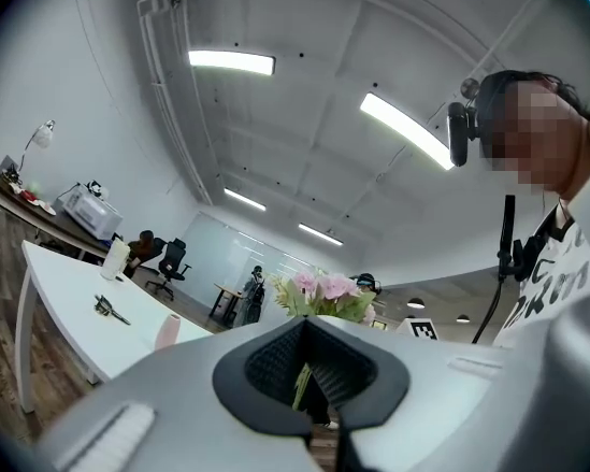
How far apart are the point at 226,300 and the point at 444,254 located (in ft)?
15.999

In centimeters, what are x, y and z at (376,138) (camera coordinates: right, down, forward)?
(130.5, -161.0, 222.6)

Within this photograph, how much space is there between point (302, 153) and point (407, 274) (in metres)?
3.385

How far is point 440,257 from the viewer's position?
7.305 feet

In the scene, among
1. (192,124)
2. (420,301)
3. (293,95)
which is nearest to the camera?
(293,95)

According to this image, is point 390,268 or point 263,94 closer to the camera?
point 263,94

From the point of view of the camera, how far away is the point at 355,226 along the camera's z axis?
14.773ft

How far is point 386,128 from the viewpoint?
2.008m

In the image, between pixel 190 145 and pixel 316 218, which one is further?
pixel 316 218

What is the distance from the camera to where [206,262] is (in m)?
4.357

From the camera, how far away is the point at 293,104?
2289 mm

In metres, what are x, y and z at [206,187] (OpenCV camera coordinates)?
(-2.734, -1.491, 4.650)

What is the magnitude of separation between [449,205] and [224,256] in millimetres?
5520

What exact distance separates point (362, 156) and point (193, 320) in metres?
4.281

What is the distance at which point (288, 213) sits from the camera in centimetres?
536.4

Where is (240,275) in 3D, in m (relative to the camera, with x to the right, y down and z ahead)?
(-1.555, 1.118, 4.436)

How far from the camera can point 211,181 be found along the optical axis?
15.438 ft

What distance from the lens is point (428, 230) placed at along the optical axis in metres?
2.696

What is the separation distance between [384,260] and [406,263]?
88.8cm

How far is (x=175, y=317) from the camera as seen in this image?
39.6 cm

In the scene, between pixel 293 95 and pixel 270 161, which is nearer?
pixel 293 95

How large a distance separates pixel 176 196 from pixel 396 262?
5891mm

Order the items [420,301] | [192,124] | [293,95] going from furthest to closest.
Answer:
[420,301], [192,124], [293,95]
